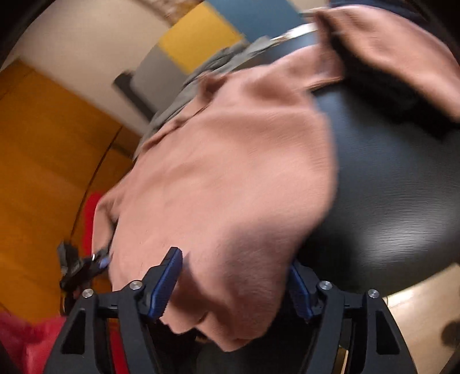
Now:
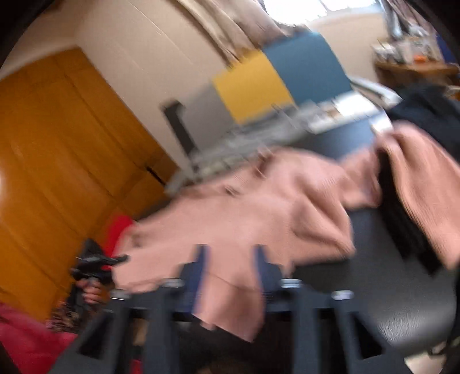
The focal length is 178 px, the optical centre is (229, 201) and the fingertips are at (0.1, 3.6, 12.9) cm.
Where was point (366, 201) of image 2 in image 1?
[327, 78]
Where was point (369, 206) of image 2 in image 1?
[333, 82]
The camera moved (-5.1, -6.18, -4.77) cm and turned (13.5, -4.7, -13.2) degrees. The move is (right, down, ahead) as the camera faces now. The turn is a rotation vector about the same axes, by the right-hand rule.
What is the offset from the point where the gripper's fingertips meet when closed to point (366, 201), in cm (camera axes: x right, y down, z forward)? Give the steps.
Same point in image 1: (327, 78)
Lens distortion: too large to triangulate
Depth by eye ≈ 19.9 cm
Right of the camera ≈ 19.6 cm
Down from the camera ≈ 0.0 cm
Offset = (right, down, depth) - fingertips = (19.6, 0.0, 19.9) - (0.1, 3.6, 12.9) = (19.5, -3.6, 7.0) cm
Between the fingers? no
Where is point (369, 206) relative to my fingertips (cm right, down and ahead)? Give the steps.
Same point in image 1: (333, 82)
Lens distortion: too large to triangulate
Depth by eye ≈ 19.5 cm
Right of the camera ≈ 19.8 cm
Down from the camera ≈ 0.8 cm
Offset = (right, down, depth) - fingertips = (19.8, 0.8, 19.5) - (0.1, 3.6, 12.9) = (19.7, -2.8, 6.6) cm
Between the fingers? no
